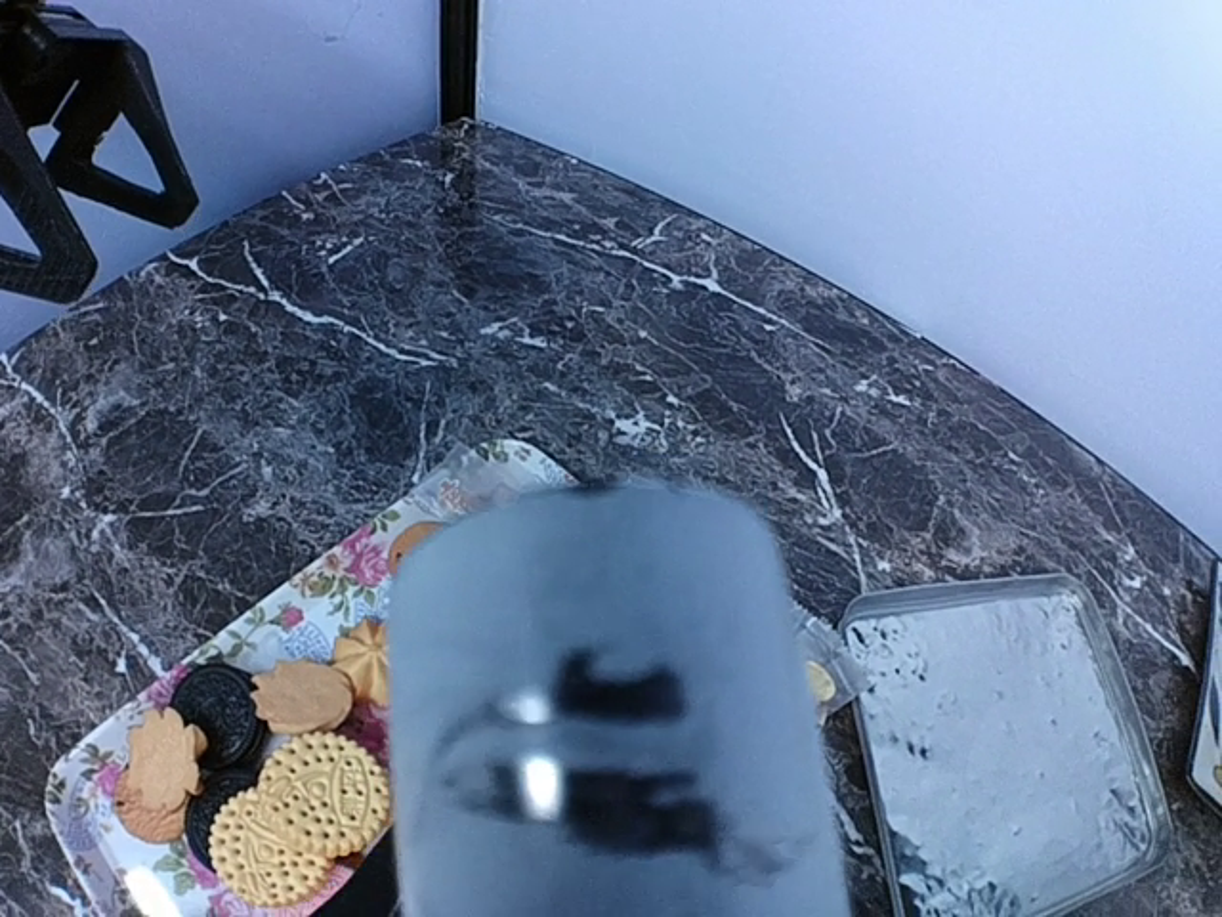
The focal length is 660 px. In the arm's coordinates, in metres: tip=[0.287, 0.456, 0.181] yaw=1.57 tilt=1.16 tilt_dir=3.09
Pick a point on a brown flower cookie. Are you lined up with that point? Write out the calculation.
Brown flower cookie: at (363, 660)
Where the gripper would land if it went straight down: (540, 871)
Error right in the image ≈ -0.077 m
Error up in the image ≈ 0.078 m
Image right, in the arm's axes = (cos(yaw), sin(yaw)) = (cos(1.57), sin(1.57)) = (0.001, 1.000)
Image up, in the arm's axes = (-sin(yaw), cos(yaw)) = (-1.000, 0.001)
Move = error right × image right + error up × image up = -0.077 × (0.001, 1.000) + 0.078 × (-1.000, 0.001) = (-0.078, -0.077) m
Goal = tip + move = (0.287, 0.456) + (-0.078, -0.077) = (0.209, 0.379) m
Length of the move = √((-0.078)² + (-0.077)²) = 0.110 m
Lined up (within 0.02 m)? 0.110 ≥ 0.02, so no
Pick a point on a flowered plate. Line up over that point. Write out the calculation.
Flowered plate: at (298, 621)
Where the gripper would land if it went straight down: (540, 871)
Error right in the image ≈ -0.114 m
Error up in the image ≈ 0.098 m
Image right, in the arm's axes = (cos(yaw), sin(yaw)) = (cos(1.57), sin(1.57)) = (0.001, 1.000)
Image up, in the arm's axes = (-sin(yaw), cos(yaw)) = (-1.000, 0.001)
Move = error right × image right + error up × image up = -0.114 × (0.001, 1.000) + 0.098 × (-1.000, 0.001) = (-0.098, -0.114) m
Goal = tip + move = (0.287, 0.456) + (-0.098, -0.114) = (0.189, 0.342) m
Length of the move = √((-0.098)² + (-0.114)²) = 0.150 m
Already lined up (within 0.02 m)? 0.150 ≥ 0.02, so no
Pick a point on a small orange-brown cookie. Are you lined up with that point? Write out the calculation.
Small orange-brown cookie: at (298, 696)
Where the gripper would land if it went straight down: (540, 871)
Error right in the image ≈ -0.099 m
Error up in the image ≈ 0.056 m
Image right, in the arm's axes = (cos(yaw), sin(yaw)) = (cos(1.57), sin(1.57)) = (0.001, 1.000)
Image up, in the arm's axes = (-sin(yaw), cos(yaw)) = (-1.000, 0.001)
Move = error right × image right + error up × image up = -0.099 × (0.001, 1.000) + 0.056 × (-1.000, 0.001) = (-0.056, -0.099) m
Goal = tip + move = (0.287, 0.456) + (-0.056, -0.099) = (0.231, 0.357) m
Length of the move = √((-0.056)² + (-0.099)²) = 0.114 m
Lined up (within 0.02 m)? 0.114 ≥ 0.02, so no
